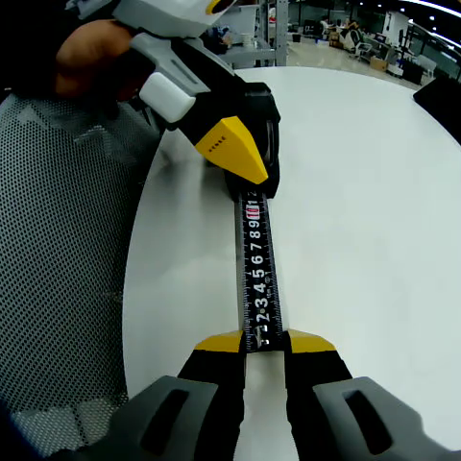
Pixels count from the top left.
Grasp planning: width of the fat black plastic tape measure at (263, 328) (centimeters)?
2.2 centimetres
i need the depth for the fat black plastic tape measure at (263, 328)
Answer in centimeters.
11.5 centimetres
